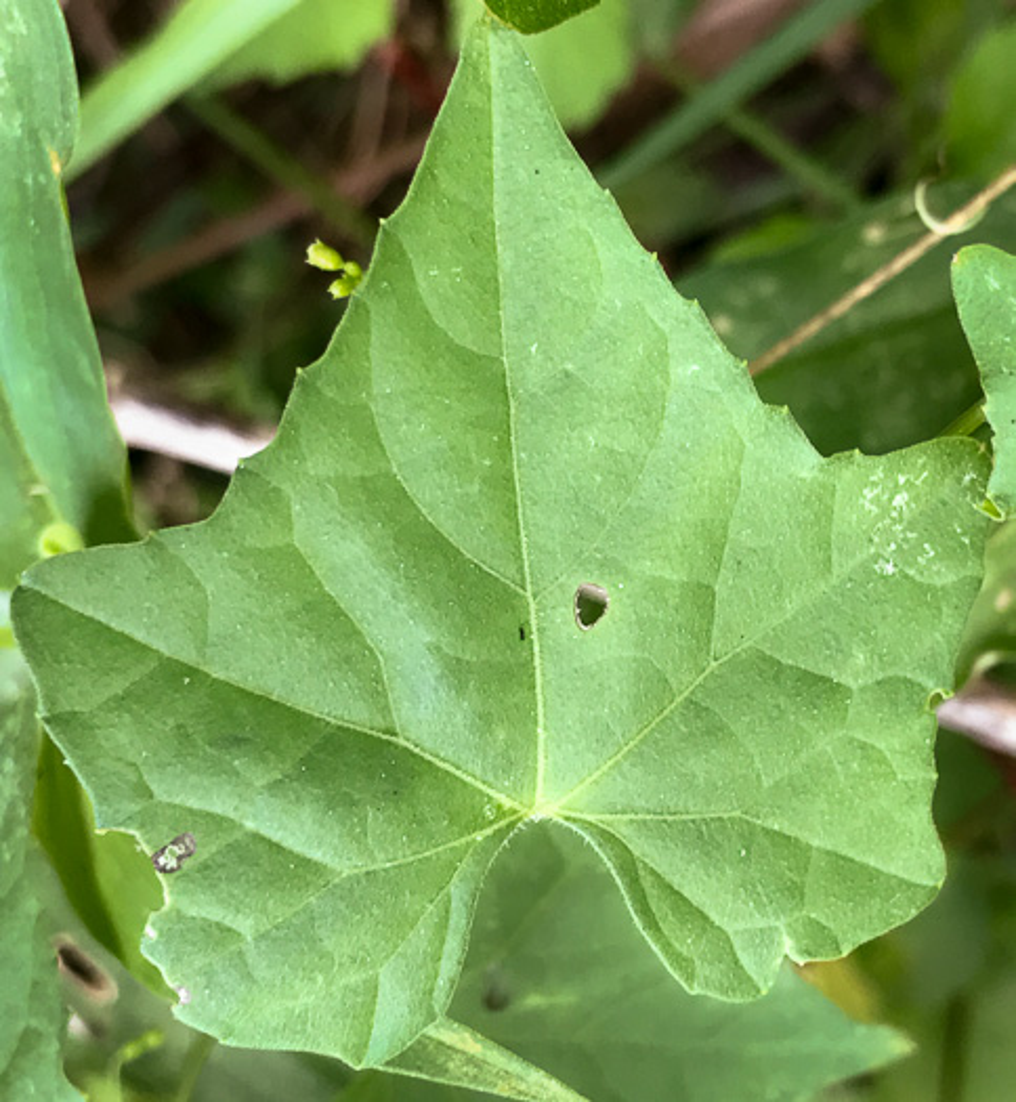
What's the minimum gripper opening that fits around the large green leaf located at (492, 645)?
0.065 m
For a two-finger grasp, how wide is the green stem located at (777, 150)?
0.003 m
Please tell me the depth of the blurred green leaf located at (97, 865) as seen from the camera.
0.134 m
